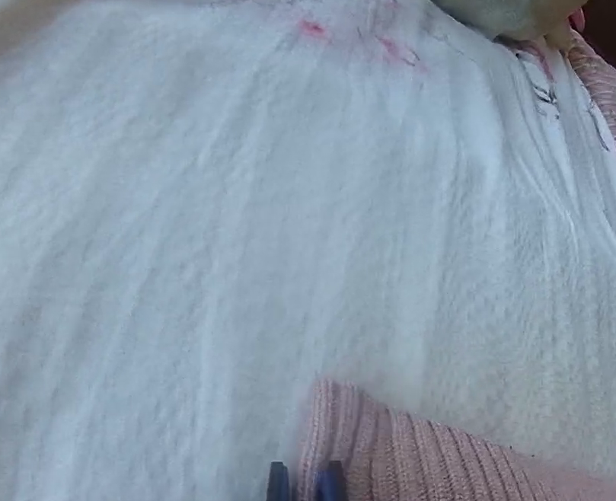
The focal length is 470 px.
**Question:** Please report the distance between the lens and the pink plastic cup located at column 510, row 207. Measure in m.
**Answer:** pink plastic cup not visible

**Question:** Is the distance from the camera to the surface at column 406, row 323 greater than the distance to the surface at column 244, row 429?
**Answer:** yes

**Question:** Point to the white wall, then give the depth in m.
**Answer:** not found

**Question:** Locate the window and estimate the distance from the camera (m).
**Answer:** not found

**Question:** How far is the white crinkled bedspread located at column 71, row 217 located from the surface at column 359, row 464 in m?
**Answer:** around 0.116 m

